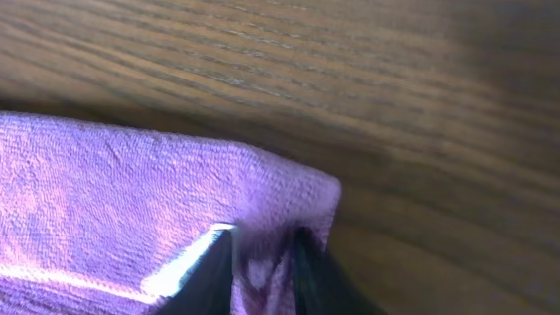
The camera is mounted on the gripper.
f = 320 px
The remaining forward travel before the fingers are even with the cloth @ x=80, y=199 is 2.7 cm.
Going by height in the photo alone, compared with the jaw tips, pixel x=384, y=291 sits lower.
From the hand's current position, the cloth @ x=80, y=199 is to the left.
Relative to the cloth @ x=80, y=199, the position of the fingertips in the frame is lower.
